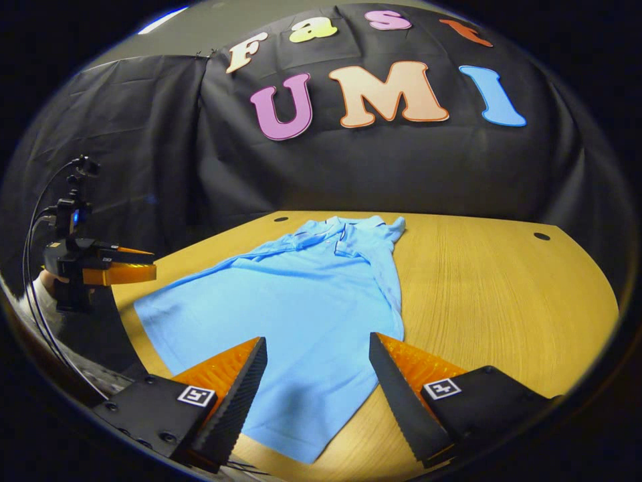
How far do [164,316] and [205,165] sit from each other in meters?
0.933

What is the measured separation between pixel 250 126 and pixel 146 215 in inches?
25.14

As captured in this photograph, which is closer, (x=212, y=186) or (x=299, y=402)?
(x=299, y=402)

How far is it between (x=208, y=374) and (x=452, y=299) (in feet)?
0.989

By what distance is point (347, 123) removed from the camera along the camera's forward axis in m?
0.636

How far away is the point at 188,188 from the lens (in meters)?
0.905

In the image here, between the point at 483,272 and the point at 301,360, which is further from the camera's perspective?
the point at 483,272

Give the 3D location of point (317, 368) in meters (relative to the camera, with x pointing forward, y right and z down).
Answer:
(0.183, -0.002, 0.147)

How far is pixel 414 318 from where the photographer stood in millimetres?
235

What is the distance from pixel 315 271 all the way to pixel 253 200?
69.4cm

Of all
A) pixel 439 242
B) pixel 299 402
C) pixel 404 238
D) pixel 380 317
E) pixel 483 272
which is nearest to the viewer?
pixel 299 402

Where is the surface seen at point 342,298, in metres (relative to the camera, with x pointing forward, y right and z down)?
(0.300, 0.031, 0.094)

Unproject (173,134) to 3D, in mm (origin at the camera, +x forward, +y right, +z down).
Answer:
(744, -721, -605)

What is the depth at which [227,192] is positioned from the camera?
0.945 metres

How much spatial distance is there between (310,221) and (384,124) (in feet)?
1.469

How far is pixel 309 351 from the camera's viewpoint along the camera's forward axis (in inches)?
8.20

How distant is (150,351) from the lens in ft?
0.633

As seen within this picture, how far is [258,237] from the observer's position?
2.027ft

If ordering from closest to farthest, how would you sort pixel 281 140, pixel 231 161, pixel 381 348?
pixel 381 348
pixel 281 140
pixel 231 161

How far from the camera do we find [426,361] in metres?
0.092

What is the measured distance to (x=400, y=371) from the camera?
86mm

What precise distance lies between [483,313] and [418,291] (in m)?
0.110

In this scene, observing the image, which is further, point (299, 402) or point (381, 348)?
point (299, 402)
